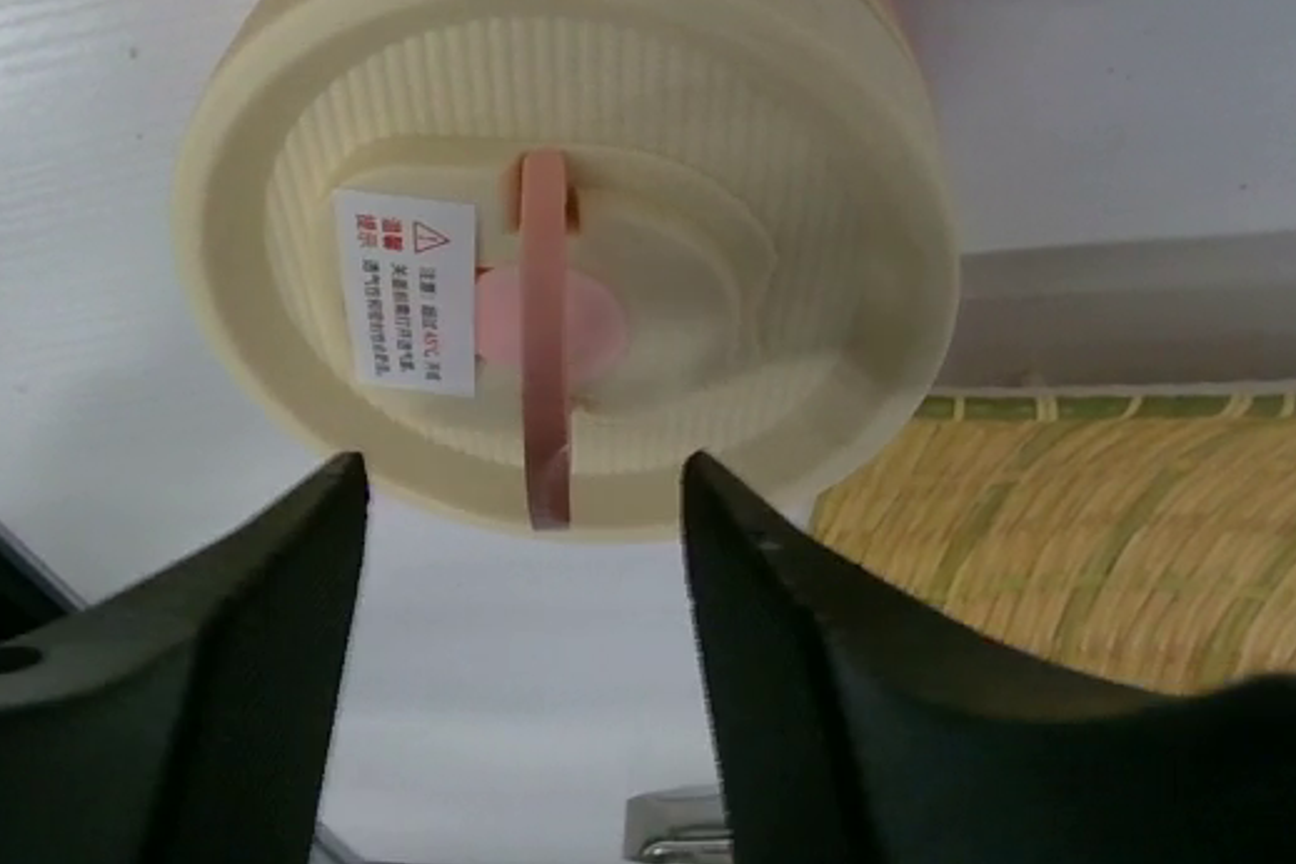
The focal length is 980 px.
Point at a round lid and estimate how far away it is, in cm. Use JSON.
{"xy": [613, 36], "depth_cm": 11.9}
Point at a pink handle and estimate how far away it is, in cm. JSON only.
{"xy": [548, 418], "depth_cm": 12.9}
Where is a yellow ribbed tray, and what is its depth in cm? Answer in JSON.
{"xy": [1139, 538], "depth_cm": 25.5}
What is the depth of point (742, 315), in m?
0.144
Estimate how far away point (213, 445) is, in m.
0.296
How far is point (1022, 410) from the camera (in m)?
0.194
